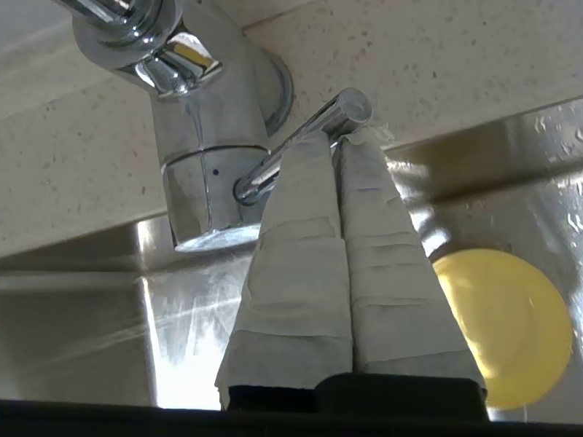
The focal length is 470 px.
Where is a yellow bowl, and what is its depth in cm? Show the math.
Pixel: (505, 299)
Edge pixels: (484, 249), (542, 396)
Span in the image = √((542 − 484)² + (396 − 249)²) = 158 px
True span ≈ 11.4 cm
Depth = focal length × true span / span in the image = 470 × 11.4 / 158 = 33.9 cm
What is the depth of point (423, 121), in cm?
23.3
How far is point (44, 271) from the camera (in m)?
0.382
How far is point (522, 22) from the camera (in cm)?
22.4
